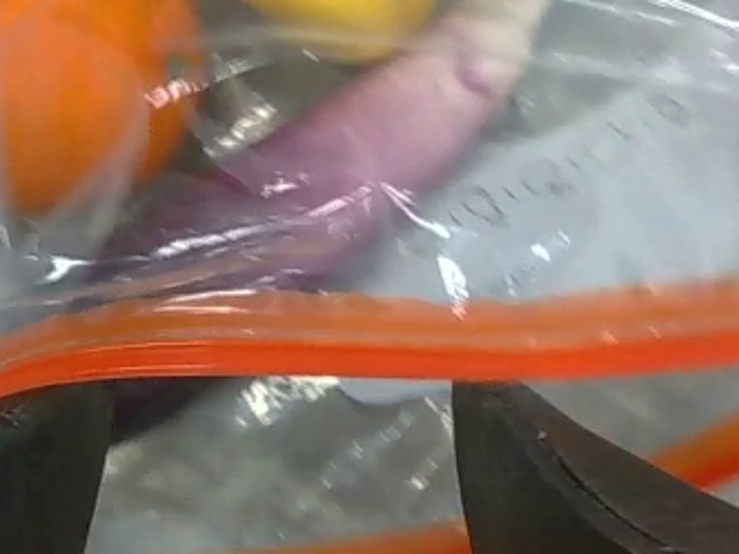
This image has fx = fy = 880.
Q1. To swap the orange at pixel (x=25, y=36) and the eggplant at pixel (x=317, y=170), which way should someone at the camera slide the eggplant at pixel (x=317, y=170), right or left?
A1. left

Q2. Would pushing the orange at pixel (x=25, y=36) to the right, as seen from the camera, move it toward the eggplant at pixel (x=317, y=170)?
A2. yes

